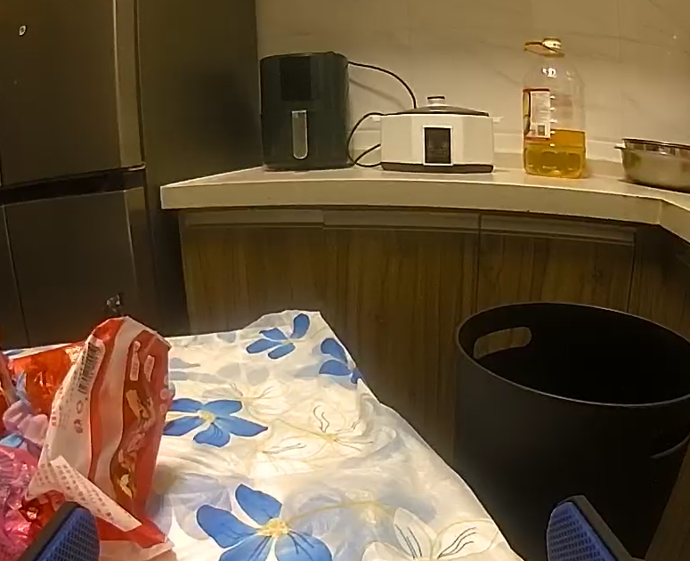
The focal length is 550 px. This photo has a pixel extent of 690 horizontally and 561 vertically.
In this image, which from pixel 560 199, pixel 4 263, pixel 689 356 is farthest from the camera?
pixel 4 263

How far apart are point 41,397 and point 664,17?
1.651 meters

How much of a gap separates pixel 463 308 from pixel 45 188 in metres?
0.882

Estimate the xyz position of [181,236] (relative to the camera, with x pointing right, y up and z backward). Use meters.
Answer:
(-0.344, 0.098, -1.128)

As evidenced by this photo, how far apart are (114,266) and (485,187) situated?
72.3 centimetres

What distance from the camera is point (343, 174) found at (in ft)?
3.768

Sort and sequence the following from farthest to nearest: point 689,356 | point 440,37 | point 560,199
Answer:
point 440,37
point 560,199
point 689,356

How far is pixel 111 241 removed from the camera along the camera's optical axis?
101.8 centimetres

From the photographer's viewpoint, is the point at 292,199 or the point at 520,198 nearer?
the point at 520,198

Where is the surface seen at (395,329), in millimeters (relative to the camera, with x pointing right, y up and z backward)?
(99, -95, -1065)

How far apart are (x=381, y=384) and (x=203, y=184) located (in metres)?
0.540

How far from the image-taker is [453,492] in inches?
14.22

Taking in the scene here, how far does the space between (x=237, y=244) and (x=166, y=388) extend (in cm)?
77.6

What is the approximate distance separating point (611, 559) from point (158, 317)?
1104 mm

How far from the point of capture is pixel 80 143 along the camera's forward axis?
3.207ft

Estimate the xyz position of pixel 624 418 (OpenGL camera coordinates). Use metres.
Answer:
(0.186, -0.085, -0.322)

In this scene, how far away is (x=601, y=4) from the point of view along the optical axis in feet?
4.175

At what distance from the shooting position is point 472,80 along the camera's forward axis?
4.648 ft

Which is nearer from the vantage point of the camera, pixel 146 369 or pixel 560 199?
pixel 146 369

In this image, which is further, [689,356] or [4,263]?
[4,263]

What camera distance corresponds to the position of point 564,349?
1.748 feet

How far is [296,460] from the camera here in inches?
15.87

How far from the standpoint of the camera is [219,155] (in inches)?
52.71
